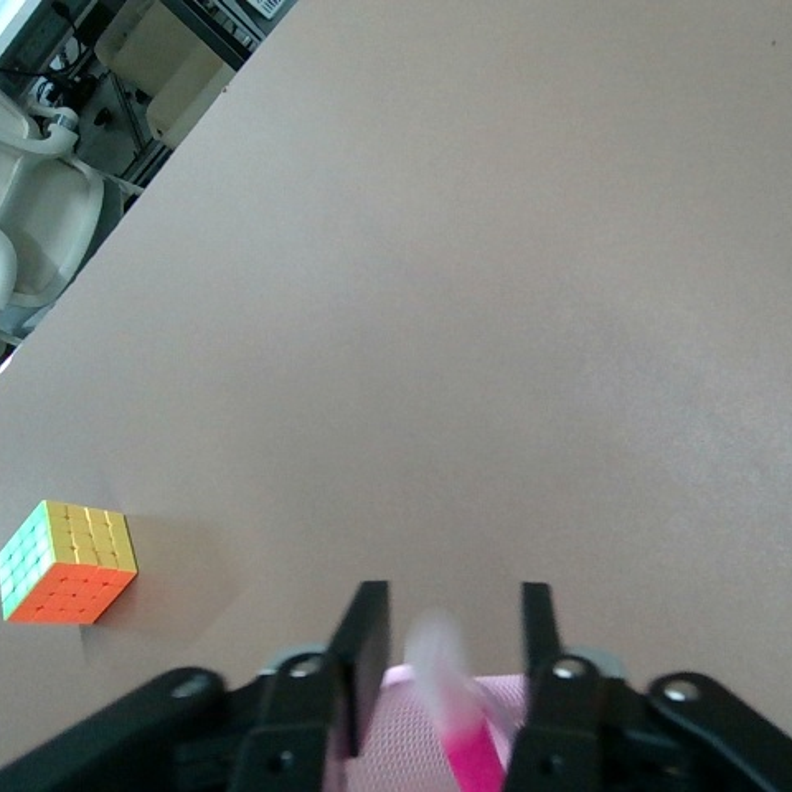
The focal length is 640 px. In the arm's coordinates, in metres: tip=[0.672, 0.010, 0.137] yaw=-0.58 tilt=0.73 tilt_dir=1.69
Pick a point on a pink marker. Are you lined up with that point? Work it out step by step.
Pink marker: at (466, 743)
Spot straight below the gripper: (626, 666)
Offset right in the image ≈ -0.021 m
Offset up in the image ≈ -0.025 m
Image right, in the arm's axes = (cos(yaw), sin(yaw)) = (cos(-0.58), sin(-0.58)) = (0.836, -0.548)
Image up, in the arm's axes = (-sin(yaw), cos(yaw)) = (0.548, 0.836)
Move = offset right * image right + offset up * image up = -0.021 * (0.836, -0.548) + (-0.025) * (0.548, 0.836) = (-0.031, -0.009) m
Target = tip + move = (0.672, 0.010) + (-0.031, -0.009) = (0.641, 0.001) m
Distance to move = sqrt((-0.031)^2 + (-0.009)^2) = 0.032 m
Lined up (within 0.02 m)? 0.032 >= 0.02, so no
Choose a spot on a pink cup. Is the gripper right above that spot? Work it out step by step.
Pink cup: at (408, 743)
Spot straight below the gripper: (626, 666)
Offset right in the image ≈ -0.047 m
Offset up in the image ≈ -0.026 m
Image right, in the arm's axes = (cos(yaw), sin(yaw)) = (cos(-0.58), sin(-0.58)) = (0.836, -0.548)
Image up, in the arm's axes = (-sin(yaw), cos(yaw)) = (0.548, 0.836)
Move = offset right * image right + offset up * image up = -0.047 * (0.836, -0.548) + (-0.026) * (0.548, 0.836) = (-0.054, 0.004) m
Target = tip + move = (0.672, 0.010) + (-0.054, 0.004) = (0.618, 0.014) m
Distance to move = sqrt((-0.054)^2 + 0.004^2) = 0.054 m
Lined up (within 0.02 m)? 0.054 >= 0.02, so no
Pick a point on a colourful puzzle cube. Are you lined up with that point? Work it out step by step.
Colourful puzzle cube: at (65, 563)
Spot straight below the gripper: (626, 666)
Offset right in the image ≈ -0.361 m
Offset up in the image ≈ 0.074 m
Image right, in the arm's axes = (cos(yaw), sin(yaw)) = (cos(-0.58), sin(-0.58)) = (0.836, -0.548)
Image up, in the arm's axes = (-sin(yaw), cos(yaw)) = (0.548, 0.836)
Move = offset right * image right + offset up * image up = -0.361 * (0.836, -0.548) + 0.074 * (0.548, 0.836) = (-0.261, 0.260) m
Target = tip + move = (0.672, 0.010) + (-0.261, 0.260) = (0.411, 0.270) m
Distance to move = sqrt((-0.261)^2 + 0.260^2) = 0.368 m
Lined up (within 0.02 m)? 0.368 >= 0.02, so no
